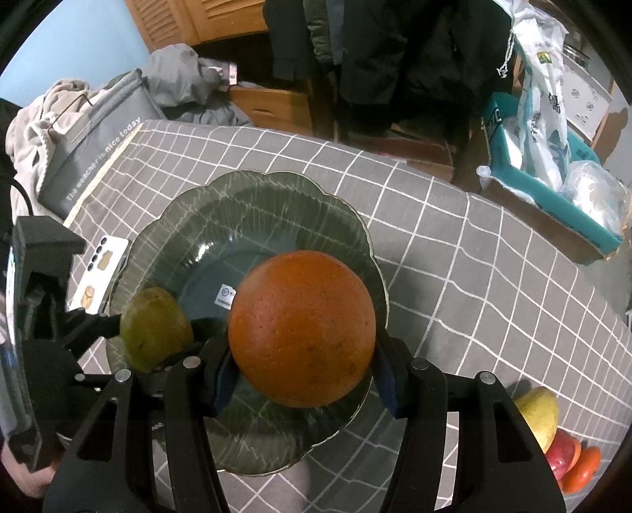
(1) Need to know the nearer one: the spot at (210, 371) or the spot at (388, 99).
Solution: spot at (210, 371)
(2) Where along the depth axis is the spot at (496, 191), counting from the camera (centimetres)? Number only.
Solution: 28.8
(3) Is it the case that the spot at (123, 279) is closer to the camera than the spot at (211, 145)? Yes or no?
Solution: yes
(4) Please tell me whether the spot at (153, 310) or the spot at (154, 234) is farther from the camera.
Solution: spot at (154, 234)
